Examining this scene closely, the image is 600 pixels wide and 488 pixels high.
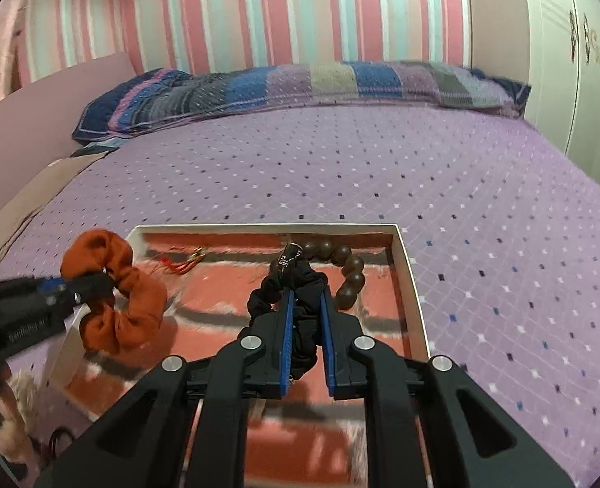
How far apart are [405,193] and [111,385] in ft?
1.449

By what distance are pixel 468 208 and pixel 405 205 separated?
0.102 meters

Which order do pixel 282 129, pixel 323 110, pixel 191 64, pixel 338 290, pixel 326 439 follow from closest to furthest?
1. pixel 326 439
2. pixel 338 290
3. pixel 282 129
4. pixel 323 110
5. pixel 191 64

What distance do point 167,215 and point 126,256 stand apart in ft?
0.742

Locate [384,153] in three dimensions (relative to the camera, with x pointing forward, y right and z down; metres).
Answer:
(0.455, 0.165, -0.175)

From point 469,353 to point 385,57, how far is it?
5.104 feet

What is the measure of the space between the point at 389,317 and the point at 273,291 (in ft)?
0.420

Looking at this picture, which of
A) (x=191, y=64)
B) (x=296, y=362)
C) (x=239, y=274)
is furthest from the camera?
(x=191, y=64)

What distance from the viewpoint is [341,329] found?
9.1 centimetres

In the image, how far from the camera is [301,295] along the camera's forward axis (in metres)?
0.119

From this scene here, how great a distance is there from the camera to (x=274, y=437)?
0.145 metres

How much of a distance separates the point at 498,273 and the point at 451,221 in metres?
0.101

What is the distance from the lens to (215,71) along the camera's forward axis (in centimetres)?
128.0

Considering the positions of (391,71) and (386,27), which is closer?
(391,71)

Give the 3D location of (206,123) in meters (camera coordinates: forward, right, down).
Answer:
(0.816, -0.345, -0.438)

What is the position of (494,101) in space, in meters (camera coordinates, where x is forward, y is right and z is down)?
(0.703, 0.816, -0.585)

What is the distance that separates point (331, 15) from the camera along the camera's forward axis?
99.3 cm

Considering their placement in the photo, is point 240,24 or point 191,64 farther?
point 191,64

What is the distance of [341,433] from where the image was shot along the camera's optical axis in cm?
14.5

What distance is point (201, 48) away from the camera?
1.166 m

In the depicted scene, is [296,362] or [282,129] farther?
[282,129]

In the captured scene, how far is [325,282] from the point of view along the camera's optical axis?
0.409 ft

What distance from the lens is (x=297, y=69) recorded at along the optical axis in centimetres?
81.0
